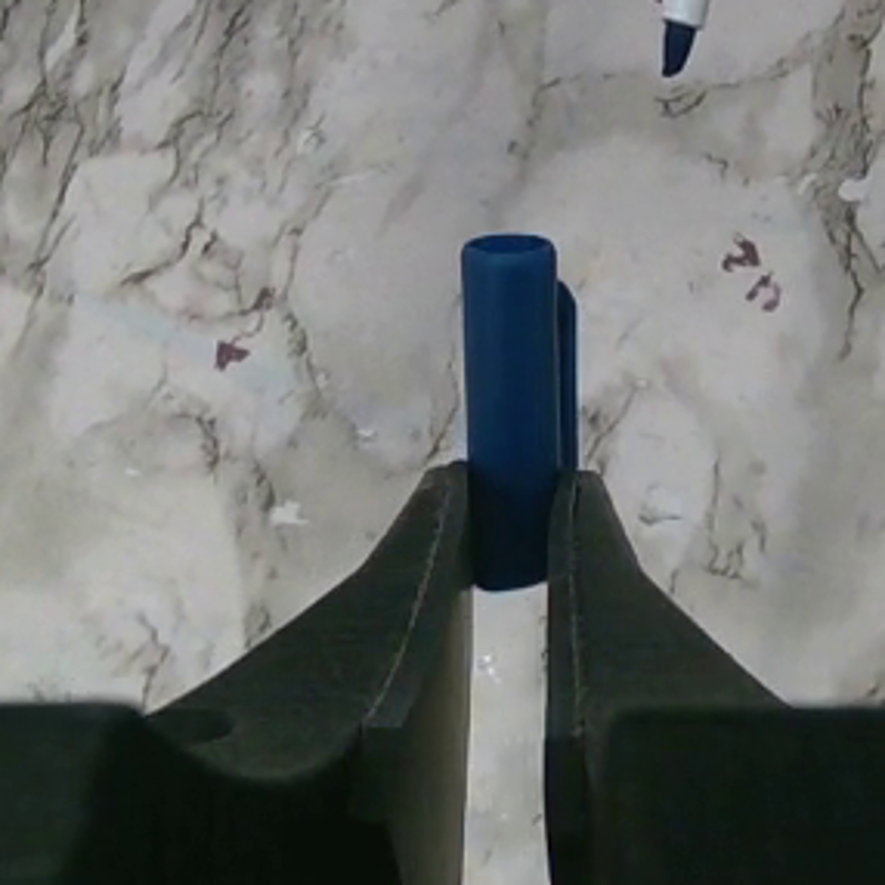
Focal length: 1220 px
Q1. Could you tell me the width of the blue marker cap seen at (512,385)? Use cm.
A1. about 1.3 cm

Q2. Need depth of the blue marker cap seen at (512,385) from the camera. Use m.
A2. about 0.137 m

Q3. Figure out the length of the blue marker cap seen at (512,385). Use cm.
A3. about 4.1 cm

